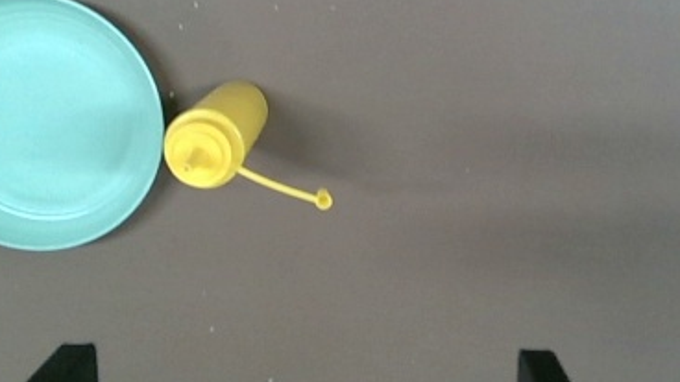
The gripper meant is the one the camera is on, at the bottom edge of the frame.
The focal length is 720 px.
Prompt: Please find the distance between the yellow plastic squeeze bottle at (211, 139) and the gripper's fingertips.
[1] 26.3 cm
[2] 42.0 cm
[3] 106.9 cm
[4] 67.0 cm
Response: [1]

